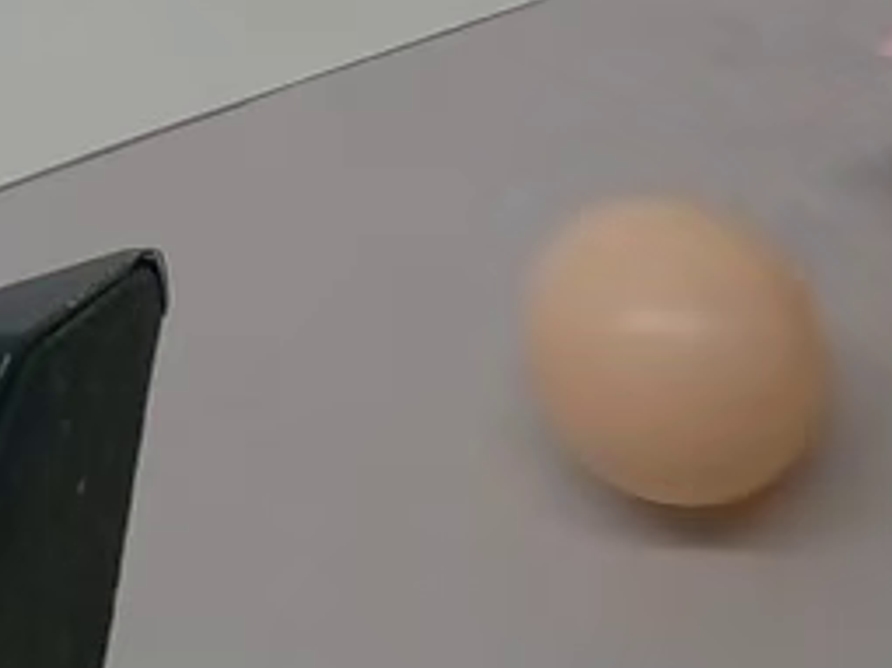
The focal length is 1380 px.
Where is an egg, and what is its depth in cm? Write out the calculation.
Pixel: (669, 354)
Edges: (678, 197), (678, 508)
Size in pixels = 508 - 197 = 311 px
Physical size ≈ 4.3 cm
Distance from the camera = focal length · physical size / size in pixels = 1380 · 4.3 / 311 = 19.1 cm
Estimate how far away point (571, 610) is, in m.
0.183
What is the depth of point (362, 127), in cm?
29.3
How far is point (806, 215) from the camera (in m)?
0.236
